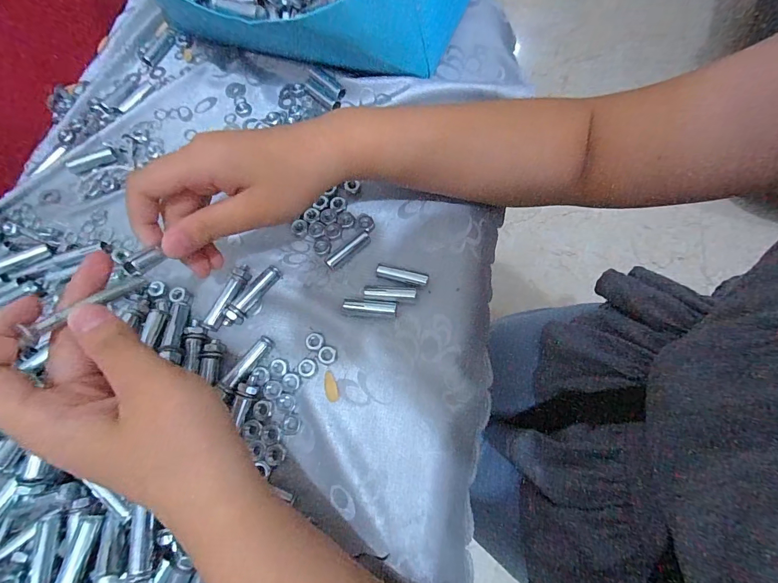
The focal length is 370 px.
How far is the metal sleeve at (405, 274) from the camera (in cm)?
28.0
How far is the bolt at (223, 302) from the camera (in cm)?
28.0
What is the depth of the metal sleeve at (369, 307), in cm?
27.3
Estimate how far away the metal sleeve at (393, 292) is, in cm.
27.7
